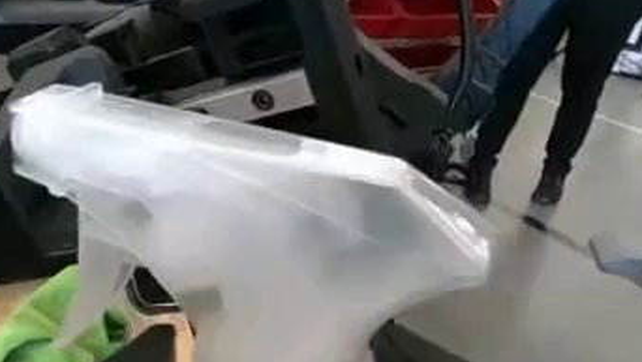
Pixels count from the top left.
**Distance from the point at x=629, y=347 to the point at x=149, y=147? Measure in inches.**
About 82.6 in.

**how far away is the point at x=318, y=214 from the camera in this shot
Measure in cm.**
About 9.2 cm.

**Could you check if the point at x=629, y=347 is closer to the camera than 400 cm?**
Yes.

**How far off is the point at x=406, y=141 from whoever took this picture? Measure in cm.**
About 26.5 cm.

